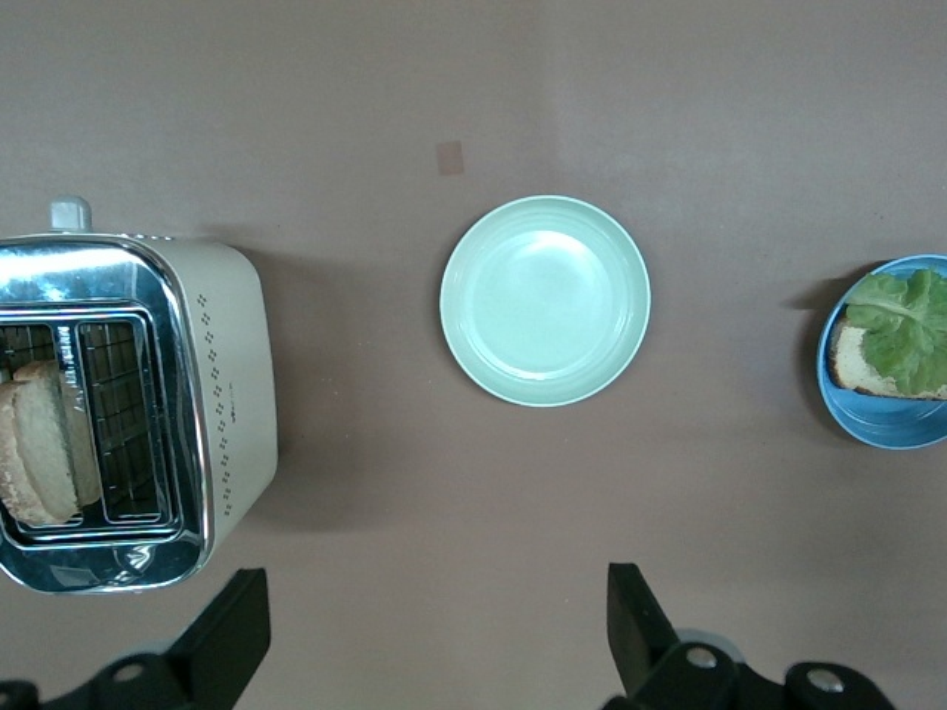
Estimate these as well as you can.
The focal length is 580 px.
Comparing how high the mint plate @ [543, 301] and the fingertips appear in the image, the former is higher.
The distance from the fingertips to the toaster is 32 cm.
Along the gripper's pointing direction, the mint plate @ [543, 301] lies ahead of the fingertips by 40 cm.
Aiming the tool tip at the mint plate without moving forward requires 7 cm to the right and 9 cm up.
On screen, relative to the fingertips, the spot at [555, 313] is higher.
